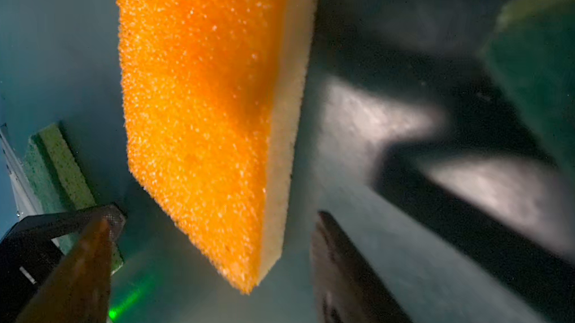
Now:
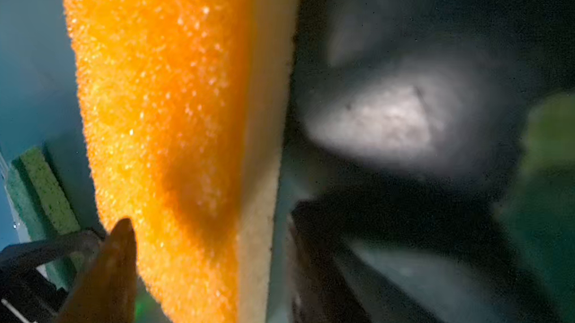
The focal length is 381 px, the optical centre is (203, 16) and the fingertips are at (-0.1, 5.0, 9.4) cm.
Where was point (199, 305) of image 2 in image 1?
[229, 221]
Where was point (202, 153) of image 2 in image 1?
[243, 73]
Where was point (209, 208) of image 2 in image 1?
[245, 124]
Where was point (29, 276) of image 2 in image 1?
[47, 247]
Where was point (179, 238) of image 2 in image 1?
[213, 161]
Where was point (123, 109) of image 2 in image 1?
[166, 52]
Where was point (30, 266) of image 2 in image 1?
[47, 237]
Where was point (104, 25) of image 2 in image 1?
out of view
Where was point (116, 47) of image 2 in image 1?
out of view
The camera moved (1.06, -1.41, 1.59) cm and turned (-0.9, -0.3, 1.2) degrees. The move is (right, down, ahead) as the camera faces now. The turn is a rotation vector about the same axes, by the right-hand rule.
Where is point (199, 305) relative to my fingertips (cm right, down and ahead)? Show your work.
In image 1: (229, 221)
Lens distortion: small
Corrected for the turn = (229, 221) rotated by (0.9, 0.3, -1.2) degrees = (235, 213)
Shift in y = 213 - 305 = -92 px
Pixels from centre = 213 - 16 = 197 px
Depth = (focal length · move down - pixels from centre · move ahead) / shift = (381 · (-1.41) - 197 · 1.59) / (-92) = (-537.21 - 313.23) / (-92) = -850.44 / (-92) = 9.2 cm
Right of the camera ≈ -0.1 cm
Down from the camera ≈ 6.6 cm
From the fingertips = (right, down, depth) - fingertips = (-0.1, 6.6, 9.2) - (-0.1, 5.0, 9.4) = (0.0, 1.6, -0.2) cm
Would closing now pinch that exact spot? maybe
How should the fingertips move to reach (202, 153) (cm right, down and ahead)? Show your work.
In image 1: (243, 73)
Lens distortion: small
Corrected for the turn = (243, 73) rotated by (0.9, 0.3, -1.2) degrees = (246, 66)
Shift in y = 66 - 153 = -87 px
Pixels from centre = 66 - 16 = 50 px
Depth = (focal length · move down - pixels from centre · move ahead) / shift = (381 · (-1.41) - 50 · 1.59) / (-87) = (-537.21 - 79.5) / (-87) = -616.71 / (-87) = 7.1 cm
Right of the camera = (x - centre x) · depth / focal length = (202 - 203) · 7.1 / 381 = 0.0 cm
Down from the camera = (y - centre y) · depth / focal length = (153 - 16) · 7.1 / 381 = 2.6 cm
From the fingertips = (right, down, depth) - fingertips = (0.0, 2.6, 7.1) - (-0.1, 5.0, 9.4) = (0.1, -2.4, -2.3) cm
Would closing now pinch that exact spot? no
